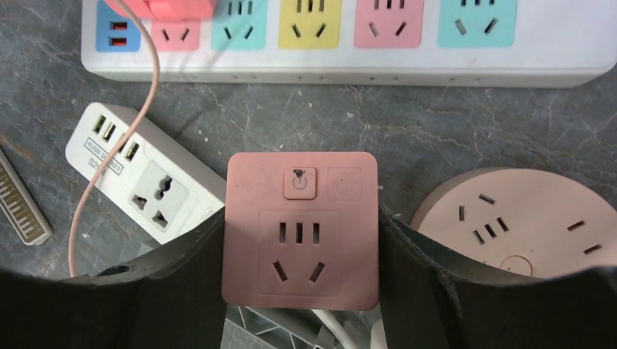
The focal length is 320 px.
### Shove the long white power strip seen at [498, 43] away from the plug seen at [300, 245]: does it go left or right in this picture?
right

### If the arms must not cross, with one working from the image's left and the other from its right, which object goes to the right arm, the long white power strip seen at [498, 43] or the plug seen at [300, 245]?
the long white power strip

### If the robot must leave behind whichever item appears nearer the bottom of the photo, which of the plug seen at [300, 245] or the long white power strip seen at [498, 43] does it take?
the long white power strip

